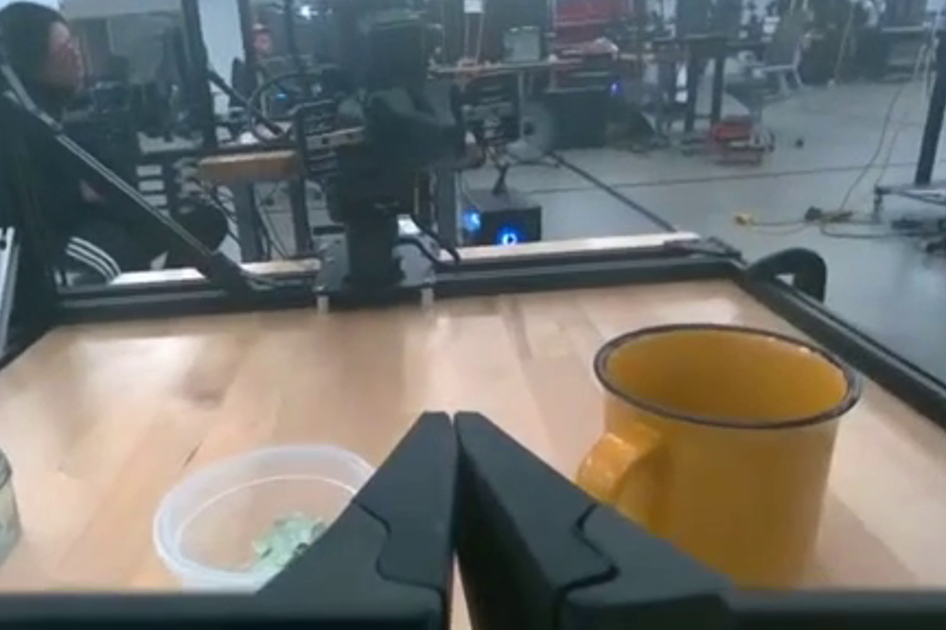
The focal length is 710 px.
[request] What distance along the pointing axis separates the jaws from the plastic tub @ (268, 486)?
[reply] 22.5 cm
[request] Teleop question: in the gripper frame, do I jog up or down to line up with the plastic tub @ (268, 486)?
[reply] down
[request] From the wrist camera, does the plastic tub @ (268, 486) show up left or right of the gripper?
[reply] left
